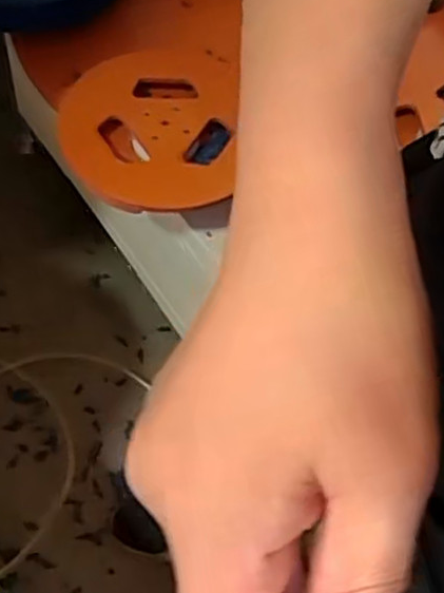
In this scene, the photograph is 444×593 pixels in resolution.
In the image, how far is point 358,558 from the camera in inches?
6.81

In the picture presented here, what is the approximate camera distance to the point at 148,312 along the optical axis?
54.29 inches

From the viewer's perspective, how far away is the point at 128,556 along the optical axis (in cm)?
119.0

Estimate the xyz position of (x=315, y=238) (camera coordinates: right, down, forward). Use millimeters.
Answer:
(22, -14, 186)

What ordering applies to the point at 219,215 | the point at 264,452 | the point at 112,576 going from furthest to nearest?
1. the point at 112,576
2. the point at 219,215
3. the point at 264,452

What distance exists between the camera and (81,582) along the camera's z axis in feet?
3.822

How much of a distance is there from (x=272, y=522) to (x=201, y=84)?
3.003ft

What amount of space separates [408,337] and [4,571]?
3.662ft

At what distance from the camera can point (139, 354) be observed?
134.0 centimetres

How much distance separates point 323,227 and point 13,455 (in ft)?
3.771

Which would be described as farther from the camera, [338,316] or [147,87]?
[147,87]

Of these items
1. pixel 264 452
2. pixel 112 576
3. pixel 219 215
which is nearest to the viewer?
pixel 264 452

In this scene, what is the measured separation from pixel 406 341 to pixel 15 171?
55.50 inches

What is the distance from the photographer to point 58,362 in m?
1.302

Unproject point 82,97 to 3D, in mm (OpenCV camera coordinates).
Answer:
(-175, -249, 952)

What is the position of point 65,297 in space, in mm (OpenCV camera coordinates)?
(-284, 0, 1407)

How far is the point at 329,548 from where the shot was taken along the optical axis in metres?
0.176

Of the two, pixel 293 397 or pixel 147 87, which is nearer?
pixel 293 397

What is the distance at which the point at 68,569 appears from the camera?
46.10 inches

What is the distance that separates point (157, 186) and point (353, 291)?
75.0 centimetres

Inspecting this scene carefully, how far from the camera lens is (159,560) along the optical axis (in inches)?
46.83

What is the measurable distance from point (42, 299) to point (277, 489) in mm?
1272

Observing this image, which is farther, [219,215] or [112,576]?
[112,576]
